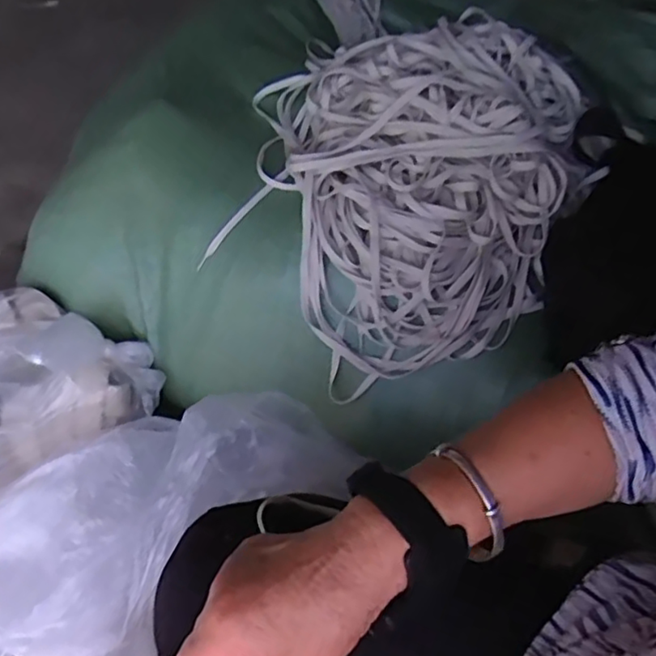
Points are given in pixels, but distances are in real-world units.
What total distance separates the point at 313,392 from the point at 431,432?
12.7cm

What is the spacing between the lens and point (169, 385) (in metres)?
0.734

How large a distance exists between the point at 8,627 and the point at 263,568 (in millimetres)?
278

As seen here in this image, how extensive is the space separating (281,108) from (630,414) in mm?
555

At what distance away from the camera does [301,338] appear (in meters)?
0.642

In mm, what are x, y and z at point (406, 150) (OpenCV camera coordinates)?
(74, -168, 610)

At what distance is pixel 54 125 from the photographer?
1136 mm

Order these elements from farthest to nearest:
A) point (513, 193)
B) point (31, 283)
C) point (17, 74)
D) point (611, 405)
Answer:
point (17, 74)
point (31, 283)
point (513, 193)
point (611, 405)

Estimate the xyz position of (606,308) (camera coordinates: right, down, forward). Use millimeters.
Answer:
(276, -18, 633)

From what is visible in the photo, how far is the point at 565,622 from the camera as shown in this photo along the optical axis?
379 millimetres

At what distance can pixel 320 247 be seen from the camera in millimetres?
616

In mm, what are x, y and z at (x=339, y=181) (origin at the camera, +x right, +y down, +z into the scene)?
(11, -143, 626)

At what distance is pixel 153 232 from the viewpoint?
68.1 centimetres

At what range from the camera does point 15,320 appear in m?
0.699

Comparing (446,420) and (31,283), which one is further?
(31,283)

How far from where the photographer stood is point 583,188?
683 millimetres

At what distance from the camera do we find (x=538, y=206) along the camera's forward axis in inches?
24.31

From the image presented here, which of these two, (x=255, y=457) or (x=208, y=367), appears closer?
(x=255, y=457)

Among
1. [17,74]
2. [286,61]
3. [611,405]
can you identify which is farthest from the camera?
[17,74]

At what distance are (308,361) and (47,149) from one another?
77.1 centimetres

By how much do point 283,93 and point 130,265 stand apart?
0.268m

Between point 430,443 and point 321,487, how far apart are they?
0.129 metres
